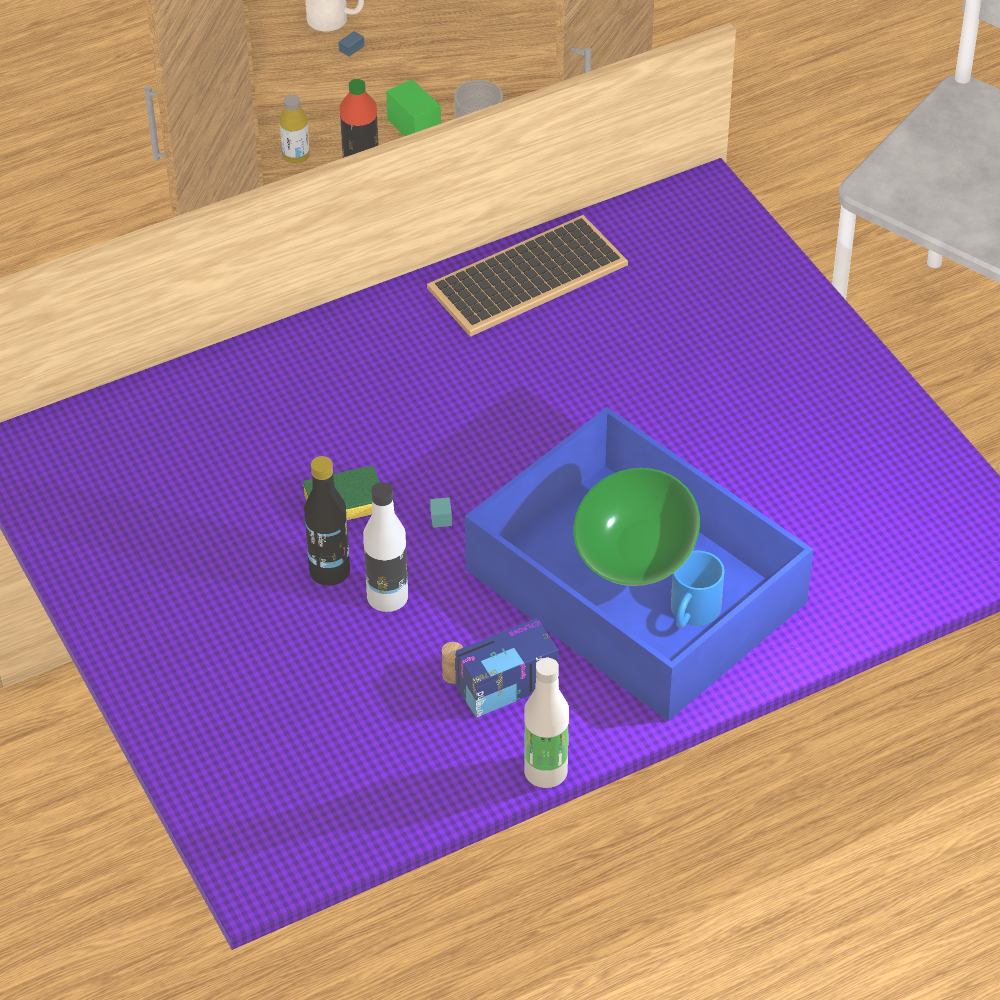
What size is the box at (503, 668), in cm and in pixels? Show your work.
Actual size ≈ 15.3 cm
Edges: (457, 687), (556, 647)
Size in the image = √((556 − 457)² + (687 − 647)²) = 107 px
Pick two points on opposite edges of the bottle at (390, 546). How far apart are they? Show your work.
Actual size ≈ 5.8 cm
Edges: (364, 547), (405, 546)
Size in the image = √((405 − 364)² + (547 − 546)²) = 41 px
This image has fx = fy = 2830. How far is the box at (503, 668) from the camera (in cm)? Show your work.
Distance from the camera = focal length × actual size ÷ size in the image = 2830 × 15.3 ÷ 107 = 404.7 cm
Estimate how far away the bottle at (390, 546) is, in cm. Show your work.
Distance from the camera = focal length × actual size ÷ size in the image = 2830 × 5.8 ÷ 41 = 400.3 cm
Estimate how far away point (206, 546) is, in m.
4.183
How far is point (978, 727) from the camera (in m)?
4.722
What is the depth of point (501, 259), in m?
4.564
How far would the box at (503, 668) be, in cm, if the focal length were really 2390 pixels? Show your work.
Distance from the camera = focal length × actual size ÷ size in the image = 2390 × 15.3 ÷ 107 = 341.7 cm
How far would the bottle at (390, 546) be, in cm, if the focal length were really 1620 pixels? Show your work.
Distance from the camera = focal length × actual size ÷ size in the image = 1620 × 5.8 ÷ 41 = 229.2 cm
